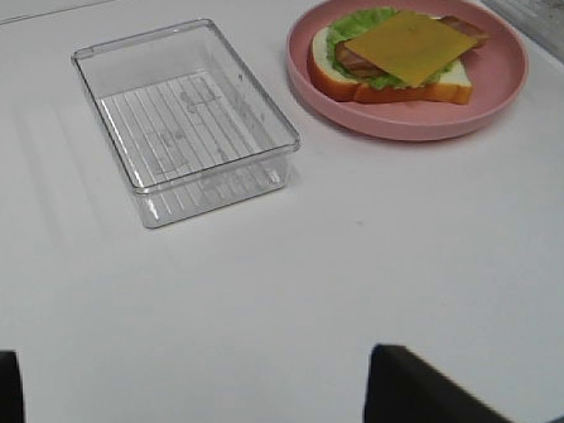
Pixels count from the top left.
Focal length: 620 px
If the photo were mistakenly rotated 180 degrees and then flipped top-to-bottom, which side of centre would the sandwich be on, right or left?
a) right
b) left
Answer:
b) left
If I poke the sandwich on its left side, will it slide toward the centre of the photo?
a) no
b) yes
Answer:
a) no
